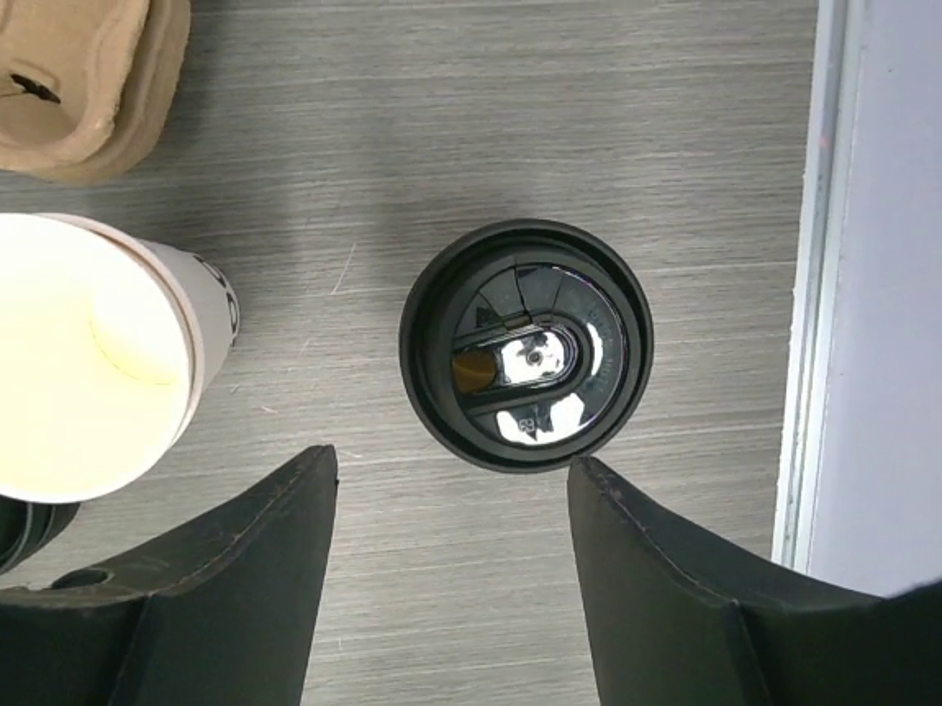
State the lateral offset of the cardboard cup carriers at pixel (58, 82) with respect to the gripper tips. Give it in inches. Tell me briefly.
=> Probably 6.2 inches to the left.
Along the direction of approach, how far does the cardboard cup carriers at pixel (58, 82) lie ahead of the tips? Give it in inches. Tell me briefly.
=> Close to 6.8 inches.
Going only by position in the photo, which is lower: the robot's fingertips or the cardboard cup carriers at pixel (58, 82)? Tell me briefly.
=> In the photo, the robot's fingertips appear lower than the cardboard cup carriers at pixel (58, 82).
